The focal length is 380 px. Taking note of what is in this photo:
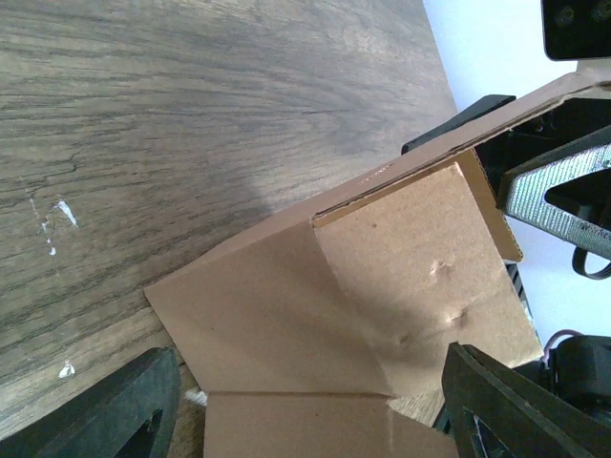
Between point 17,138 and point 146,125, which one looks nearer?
point 17,138

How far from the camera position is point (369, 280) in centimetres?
12.0

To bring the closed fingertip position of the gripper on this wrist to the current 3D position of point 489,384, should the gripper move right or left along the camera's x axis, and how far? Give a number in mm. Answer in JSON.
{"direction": "right", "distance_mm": 34}

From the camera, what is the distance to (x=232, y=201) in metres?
0.224

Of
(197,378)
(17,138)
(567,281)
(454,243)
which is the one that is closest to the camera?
(454,243)

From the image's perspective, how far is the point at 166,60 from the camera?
211 millimetres

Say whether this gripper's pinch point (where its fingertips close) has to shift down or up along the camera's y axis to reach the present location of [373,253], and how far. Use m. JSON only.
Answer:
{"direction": "up", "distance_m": 0.028}

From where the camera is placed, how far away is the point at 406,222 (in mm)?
116

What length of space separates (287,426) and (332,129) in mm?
243

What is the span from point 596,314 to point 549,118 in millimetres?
609

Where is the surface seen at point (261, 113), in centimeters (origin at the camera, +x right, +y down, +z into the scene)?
(-3.4, -8.3, 26.0)

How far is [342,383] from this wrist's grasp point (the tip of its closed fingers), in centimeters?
4.7

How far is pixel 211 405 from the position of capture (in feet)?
0.579

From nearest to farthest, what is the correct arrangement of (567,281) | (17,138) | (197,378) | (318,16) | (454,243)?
(454,243) < (17,138) < (197,378) < (318,16) < (567,281)

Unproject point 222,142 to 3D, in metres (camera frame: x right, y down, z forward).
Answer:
(-0.053, -0.055, 0.228)

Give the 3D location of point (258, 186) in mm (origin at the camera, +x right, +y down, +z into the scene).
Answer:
(-33, -30, 243)

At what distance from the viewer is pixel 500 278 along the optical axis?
0.383 feet

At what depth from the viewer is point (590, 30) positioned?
6.85 inches

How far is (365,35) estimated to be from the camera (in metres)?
0.415

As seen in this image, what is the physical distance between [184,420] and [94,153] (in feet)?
0.430

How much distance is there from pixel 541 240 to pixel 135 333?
27.00 inches

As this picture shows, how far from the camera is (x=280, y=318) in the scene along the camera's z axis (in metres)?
0.140

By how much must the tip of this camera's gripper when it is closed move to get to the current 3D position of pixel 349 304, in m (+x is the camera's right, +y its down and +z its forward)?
(0.013, -0.011, 0.028)

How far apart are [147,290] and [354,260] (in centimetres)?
10.4

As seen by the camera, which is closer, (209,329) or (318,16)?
(209,329)

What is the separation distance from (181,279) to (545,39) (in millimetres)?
215
